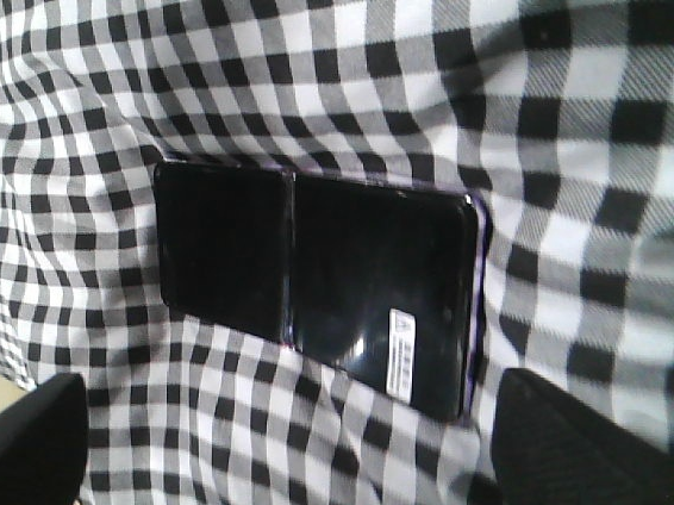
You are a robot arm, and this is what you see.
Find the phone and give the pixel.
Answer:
x=317, y=287
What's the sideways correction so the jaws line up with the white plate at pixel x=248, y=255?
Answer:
I can't spot any white plate.
